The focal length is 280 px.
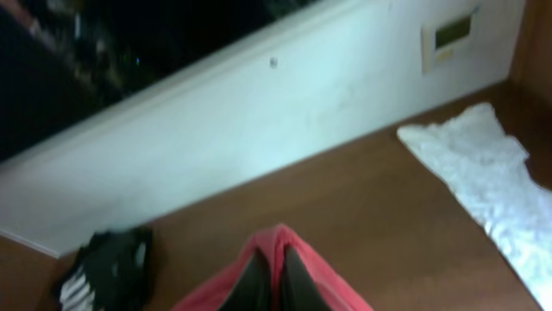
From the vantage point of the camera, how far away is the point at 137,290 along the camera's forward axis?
30.02 inches

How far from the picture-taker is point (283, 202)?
2.633 feet

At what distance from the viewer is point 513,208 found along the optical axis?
0.55m

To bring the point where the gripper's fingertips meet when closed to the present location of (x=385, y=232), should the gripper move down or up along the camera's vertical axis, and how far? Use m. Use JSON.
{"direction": "down", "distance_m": 0.142}

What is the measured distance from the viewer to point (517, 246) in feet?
1.68

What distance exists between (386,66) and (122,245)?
0.89 m

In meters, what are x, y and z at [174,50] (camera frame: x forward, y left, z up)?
(0.618, 0.219, 0.230)

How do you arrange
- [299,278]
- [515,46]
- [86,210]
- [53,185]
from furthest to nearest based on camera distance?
[86,210] → [53,185] → [515,46] → [299,278]

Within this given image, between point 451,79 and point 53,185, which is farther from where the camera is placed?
point 53,185

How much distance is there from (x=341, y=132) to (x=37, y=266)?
3.744 ft

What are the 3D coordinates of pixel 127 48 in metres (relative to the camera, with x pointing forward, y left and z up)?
(0.600, 0.316, 0.228)

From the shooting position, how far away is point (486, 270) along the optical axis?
513 millimetres

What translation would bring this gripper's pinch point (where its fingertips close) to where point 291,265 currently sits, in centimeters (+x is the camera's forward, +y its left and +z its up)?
(-2.1, -0.5, 0.5)

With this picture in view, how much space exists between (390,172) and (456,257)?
0.25 m

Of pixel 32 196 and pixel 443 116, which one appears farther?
pixel 32 196

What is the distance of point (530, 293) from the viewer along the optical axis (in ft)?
1.54

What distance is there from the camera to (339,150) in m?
0.84

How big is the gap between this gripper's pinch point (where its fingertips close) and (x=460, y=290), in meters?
0.58

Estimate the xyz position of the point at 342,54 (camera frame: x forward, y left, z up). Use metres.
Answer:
(0.665, -0.165, 0.237)

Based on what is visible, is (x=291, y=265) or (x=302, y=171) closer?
(x=291, y=265)

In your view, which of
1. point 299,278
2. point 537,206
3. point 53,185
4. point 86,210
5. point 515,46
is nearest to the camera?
point 299,278

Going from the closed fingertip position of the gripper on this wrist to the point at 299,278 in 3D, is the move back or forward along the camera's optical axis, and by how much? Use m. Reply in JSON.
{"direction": "back", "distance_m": 0.028}

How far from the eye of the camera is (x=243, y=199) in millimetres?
870

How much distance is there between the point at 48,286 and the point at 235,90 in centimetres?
96.4

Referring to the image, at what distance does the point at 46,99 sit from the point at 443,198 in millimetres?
943

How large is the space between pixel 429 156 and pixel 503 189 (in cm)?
16.4

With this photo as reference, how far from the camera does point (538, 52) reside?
0.66 m
